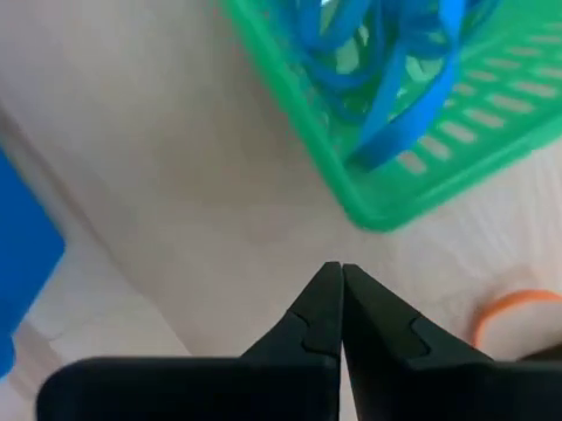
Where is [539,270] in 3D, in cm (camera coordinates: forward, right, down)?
(15.2, 10.8, 2.5)

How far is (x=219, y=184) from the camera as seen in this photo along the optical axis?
0.141 metres

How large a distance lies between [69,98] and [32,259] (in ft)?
0.176

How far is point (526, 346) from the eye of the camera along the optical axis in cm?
16.3

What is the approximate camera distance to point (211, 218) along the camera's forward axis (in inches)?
5.70

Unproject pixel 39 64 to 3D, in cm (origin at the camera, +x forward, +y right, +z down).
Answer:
(12.9, -7.8, -4.7)

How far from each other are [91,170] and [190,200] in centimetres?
3.6

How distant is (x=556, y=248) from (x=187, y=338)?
6.20 inches

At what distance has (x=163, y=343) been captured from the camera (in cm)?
16.2

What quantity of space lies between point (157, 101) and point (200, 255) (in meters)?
0.058

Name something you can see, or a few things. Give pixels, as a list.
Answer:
- orange band [535,311]

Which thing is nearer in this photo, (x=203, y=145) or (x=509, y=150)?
(x=509, y=150)

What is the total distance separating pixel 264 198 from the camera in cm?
14.3

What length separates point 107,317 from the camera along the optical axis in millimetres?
158

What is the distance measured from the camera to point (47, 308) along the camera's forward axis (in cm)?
15.7

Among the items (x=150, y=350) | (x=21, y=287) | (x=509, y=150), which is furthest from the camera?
(x=150, y=350)

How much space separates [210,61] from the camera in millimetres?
128

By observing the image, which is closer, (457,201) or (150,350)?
(457,201)
